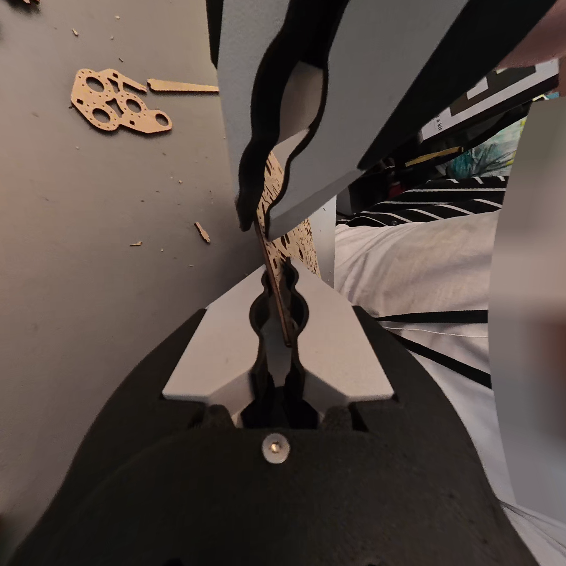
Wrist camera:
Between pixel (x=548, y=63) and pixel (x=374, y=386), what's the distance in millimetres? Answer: It's about 825mm.
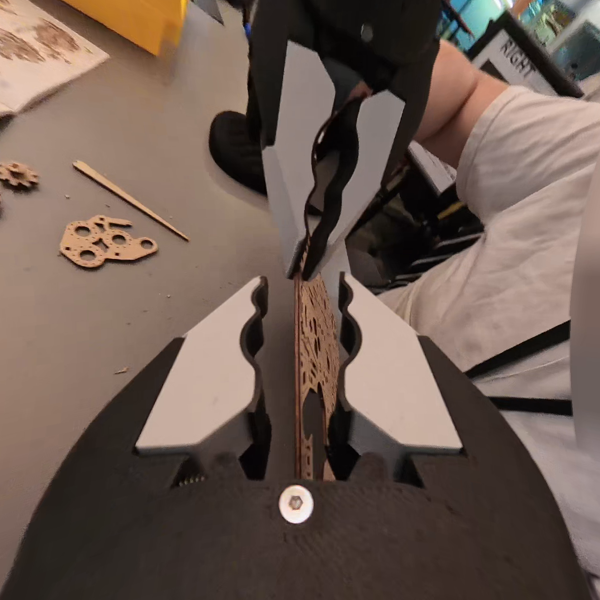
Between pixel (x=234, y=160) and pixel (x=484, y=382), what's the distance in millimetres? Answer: It's about 371mm.
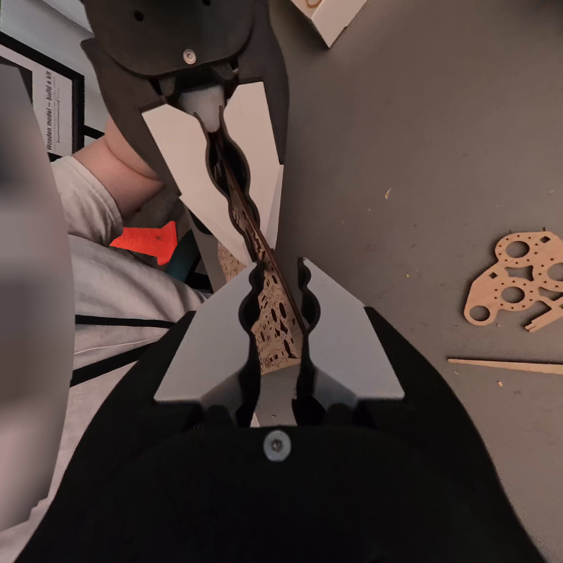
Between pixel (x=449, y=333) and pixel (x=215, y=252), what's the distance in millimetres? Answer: It's about 284mm.
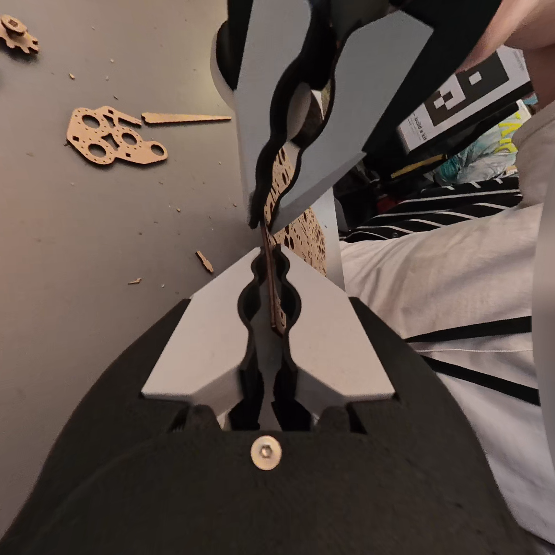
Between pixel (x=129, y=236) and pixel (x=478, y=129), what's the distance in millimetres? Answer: It's about 1757mm.
